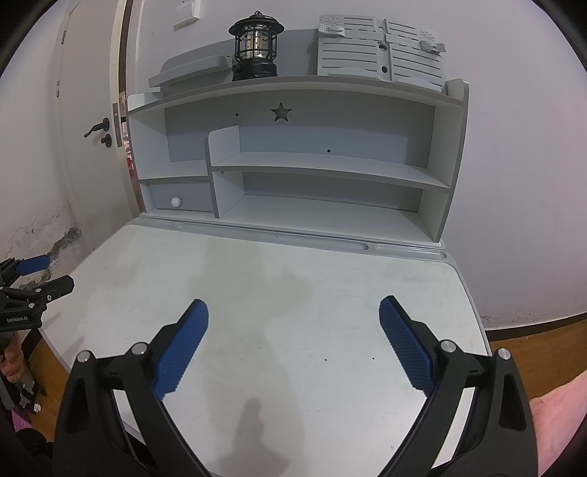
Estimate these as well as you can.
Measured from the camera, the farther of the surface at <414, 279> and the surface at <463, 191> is the surface at <463, 191>.
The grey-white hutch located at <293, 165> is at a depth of 41.3 cm.
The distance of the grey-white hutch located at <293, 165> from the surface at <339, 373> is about 35.4 cm.
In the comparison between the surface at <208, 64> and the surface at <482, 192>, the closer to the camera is the surface at <208, 64>.
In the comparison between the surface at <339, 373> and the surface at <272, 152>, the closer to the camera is the surface at <339, 373>.
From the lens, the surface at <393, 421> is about 15.3 cm away.
